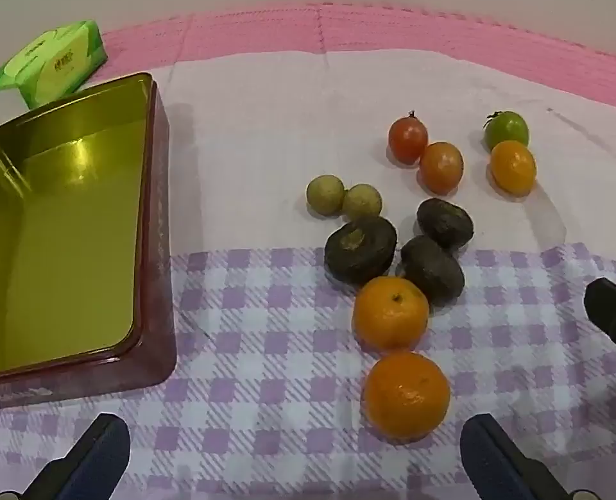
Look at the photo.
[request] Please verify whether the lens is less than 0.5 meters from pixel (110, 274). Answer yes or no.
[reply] Yes
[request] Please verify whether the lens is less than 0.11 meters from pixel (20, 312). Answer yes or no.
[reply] No
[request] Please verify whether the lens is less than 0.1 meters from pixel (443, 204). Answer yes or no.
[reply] No
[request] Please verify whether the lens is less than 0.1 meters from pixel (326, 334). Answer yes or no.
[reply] No
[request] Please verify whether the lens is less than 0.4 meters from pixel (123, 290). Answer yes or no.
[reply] Yes
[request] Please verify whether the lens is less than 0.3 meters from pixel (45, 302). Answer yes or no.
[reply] Yes
